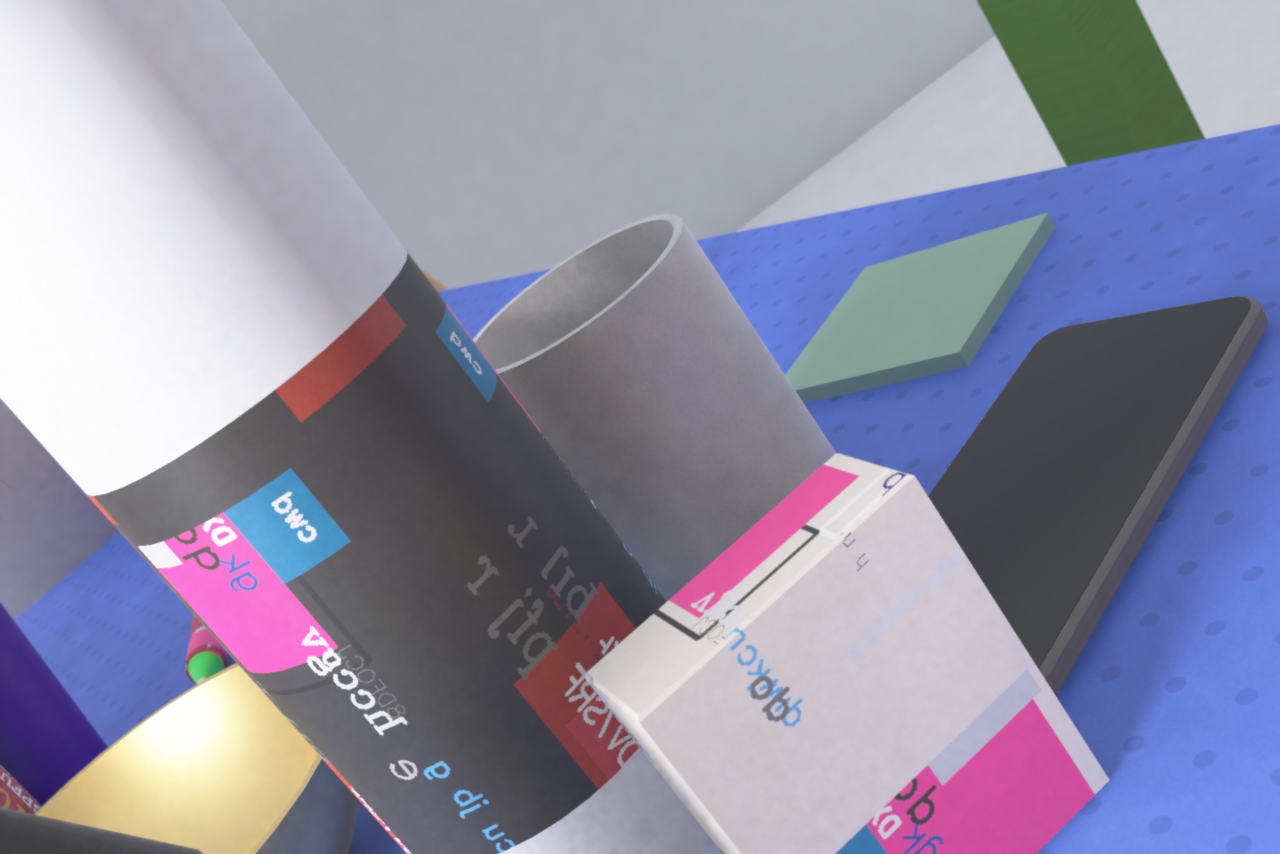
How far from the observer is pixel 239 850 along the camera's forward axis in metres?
0.500

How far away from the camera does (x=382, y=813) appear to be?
34.5 centimetres

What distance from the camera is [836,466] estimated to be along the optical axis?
0.967 ft

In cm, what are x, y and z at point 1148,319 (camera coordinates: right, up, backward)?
(14.6, 3.1, -43.0)

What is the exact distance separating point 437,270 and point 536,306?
8.748 ft

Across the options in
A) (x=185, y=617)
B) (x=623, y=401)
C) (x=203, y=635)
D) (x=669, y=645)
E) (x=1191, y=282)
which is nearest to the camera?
(x=669, y=645)

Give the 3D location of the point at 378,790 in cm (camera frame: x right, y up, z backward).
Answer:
(-5.9, -8.2, -33.7)

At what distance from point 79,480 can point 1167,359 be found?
27.8 cm

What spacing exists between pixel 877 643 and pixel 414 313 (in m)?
0.119

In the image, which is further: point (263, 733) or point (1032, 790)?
point (263, 733)

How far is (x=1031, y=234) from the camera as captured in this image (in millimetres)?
533

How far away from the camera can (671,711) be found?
262 mm

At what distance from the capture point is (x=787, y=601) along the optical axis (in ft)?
0.881

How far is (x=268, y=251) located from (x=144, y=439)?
0.045 metres

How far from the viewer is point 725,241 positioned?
0.766 metres

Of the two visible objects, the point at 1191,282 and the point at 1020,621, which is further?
the point at 1191,282

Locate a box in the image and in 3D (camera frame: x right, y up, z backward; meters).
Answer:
(849,688), at (0.039, -0.048, -0.276)

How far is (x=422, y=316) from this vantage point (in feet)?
1.051
